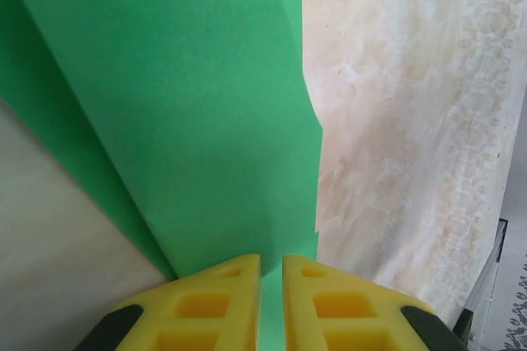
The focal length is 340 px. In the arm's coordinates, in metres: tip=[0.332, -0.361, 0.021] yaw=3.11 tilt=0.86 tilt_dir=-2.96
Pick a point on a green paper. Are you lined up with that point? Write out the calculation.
Green paper: at (171, 33)
Going straight down, the gripper lands at: (261, 264)
Offset right in the image ≈ -0.023 m
Offset up in the image ≈ 0.062 m
Image right, in the arm's axes = (cos(yaw), sin(yaw)) = (cos(3.11), sin(3.11)) = (-1.000, 0.032)
Image up, in the arm's axes = (-sin(yaw), cos(yaw)) = (-0.032, -1.000)
Move = offset right × image right + offset up × image up = -0.023 × (-1.000, 0.032) + 0.062 × (-0.032, -1.000) = (0.021, -0.063) m
New position = tip + move = (0.332, -0.361) + (0.021, -0.063) = (0.353, -0.424) m
Distance to move = √(0.021² + (-0.063)²) = 0.066 m
Lined up (within 0.02 m)? 0.066 ≥ 0.02, so no
